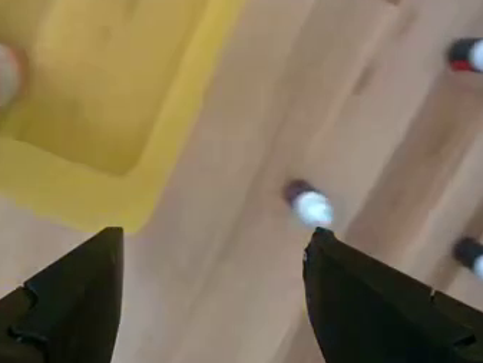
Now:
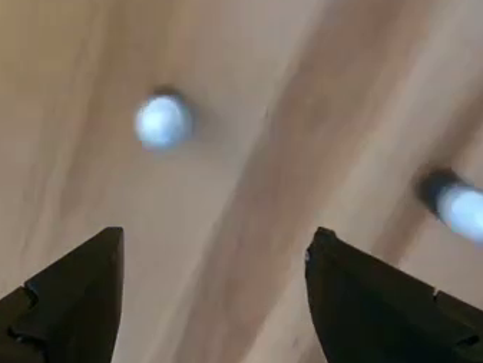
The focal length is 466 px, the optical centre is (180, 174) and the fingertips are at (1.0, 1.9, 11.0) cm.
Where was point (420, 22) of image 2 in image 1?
[462, 147]
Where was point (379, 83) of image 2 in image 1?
[435, 183]
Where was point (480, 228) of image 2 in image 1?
out of view
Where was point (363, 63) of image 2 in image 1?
[426, 170]
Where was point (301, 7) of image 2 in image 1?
[391, 135]
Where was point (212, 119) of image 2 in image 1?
[330, 203]
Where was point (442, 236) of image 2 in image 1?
[469, 281]
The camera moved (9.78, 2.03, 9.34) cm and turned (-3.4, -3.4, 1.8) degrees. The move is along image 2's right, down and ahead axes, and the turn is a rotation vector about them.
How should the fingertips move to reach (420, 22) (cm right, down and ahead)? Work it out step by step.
Same point in image 1: (462, 147)
Lens distortion: small
With the camera's turn undone = (462, 147) rotated by (3.4, 3.4, -1.8) degrees = (502, 108)
Disparity in y = 108 - 22 = 86 px
Pixels from centre = 108 - 174 = -66 px
Depth = (focal length · move down - pixels from centre · move ahead) / disparity = (466 · 2.03 - (-66) · 9.34) / 86 = (945.98 - (-616.44)) / 86 = 1562.42 / 86 = 18.2 cm
Right of the camera = (x - centre x) · depth / focal length = (420 - 180) · 18.2 / 466 = 9.4 cm
Down from the camera = (y - centre y) · depth / focal length = (22 - 174) · 18.2 / 466 = -5.9 cm
From the fingertips = (right, down, depth) - fingertips = (9.4, -5.9, 18.2) - (1.0, 1.9, 11.0) = (8.4, -7.8, 7.2) cm
Between the fingers? no
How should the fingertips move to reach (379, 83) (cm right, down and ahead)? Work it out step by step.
Same point in image 1: (435, 183)
Lens distortion: small
With the camera's turn undone = (435, 183) rotated by (3.4, 3.4, -1.8) degrees = (472, 146)
Disparity in x = 472 - 379 = 93 px
Pixels from centre = 472 - 180 = 292 px
Depth = (focal length · move right - pixels from centre · move ahead) / disparity = (466 · 9.78 - 292 · 9.34) / 93 = (4557.48 - 2727.28) / 93 = 1830.2 / 93 = 19.7 cm
Right of the camera = (x - centre x) · depth / focal length = (379 - 180) · 19.7 / 466 = 8.4 cm
Down from the camera = (y - centre y) · depth / focal length = (83 - 174) · 19.7 / 466 = -3.8 cm
From the fingertips = (right, down, depth) - fingertips = (8.4, -3.8, 19.7) - (1.0, 1.9, 11.0) = (7.4, -5.7, 8.7) cm
Between the fingers? no
